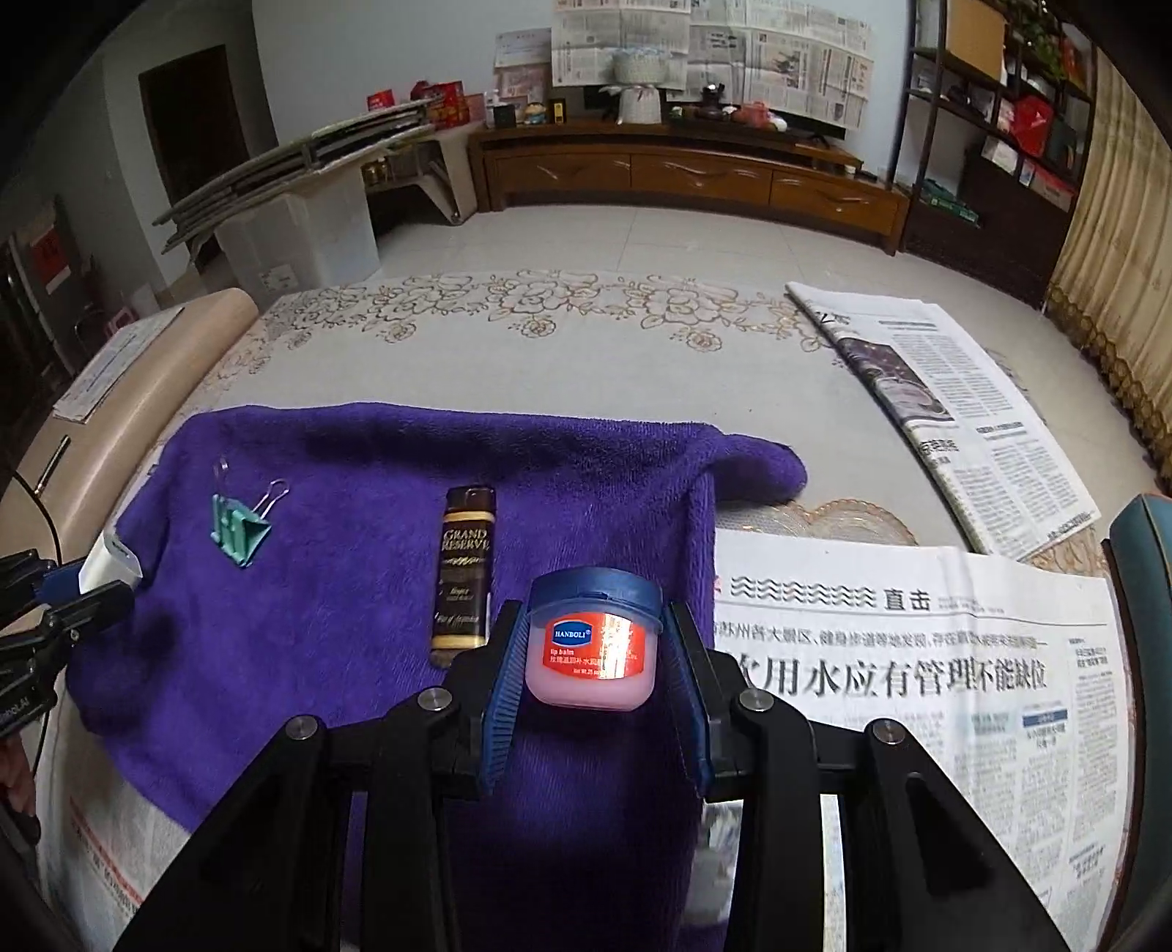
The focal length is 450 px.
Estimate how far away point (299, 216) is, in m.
0.902
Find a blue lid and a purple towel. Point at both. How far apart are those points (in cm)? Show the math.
Blue lid: at (616, 586), depth ≈ 11.1 cm
Purple towel: at (576, 854), depth ≈ 11.4 cm
Difference in the image plane ≈ 9.4 cm
Depth difference = 11.4 − 11.1 = 0.3 cm
Total distance = √(difference in the image plane² + depth difference²) = √(9.4² + 0.3²) = 9.4 cm
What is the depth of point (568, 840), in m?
0.117
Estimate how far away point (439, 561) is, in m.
0.173
